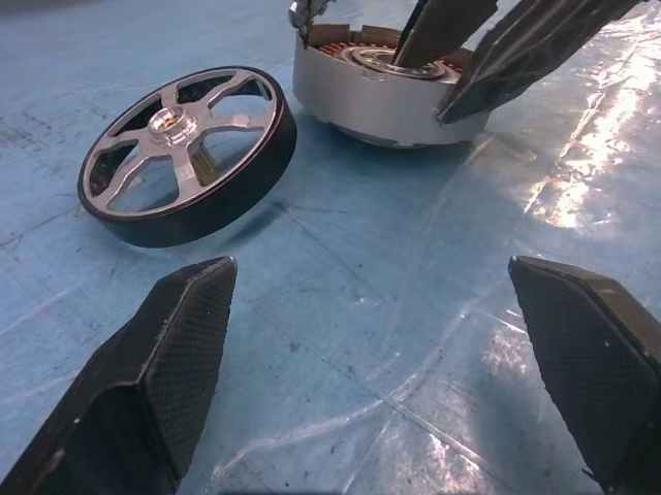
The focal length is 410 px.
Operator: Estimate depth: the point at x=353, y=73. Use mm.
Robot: In this image, the depth of the point at x=353, y=73 is roughly 153 mm.
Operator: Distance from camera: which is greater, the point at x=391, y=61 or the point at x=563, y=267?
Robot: Between the point at x=391, y=61 and the point at x=563, y=267, the object deeper in the scene is the point at x=391, y=61.
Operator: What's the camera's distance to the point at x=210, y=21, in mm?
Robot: The range from the camera to the point at x=210, y=21 is 340 mm.
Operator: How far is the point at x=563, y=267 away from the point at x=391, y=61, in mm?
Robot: From the point at x=563, y=267 to the point at x=391, y=61 it is 137 mm.
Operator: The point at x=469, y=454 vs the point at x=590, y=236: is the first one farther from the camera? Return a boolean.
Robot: False
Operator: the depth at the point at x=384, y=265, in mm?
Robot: From the viewpoint of this photo, the point at x=384, y=265 is 135 mm away.
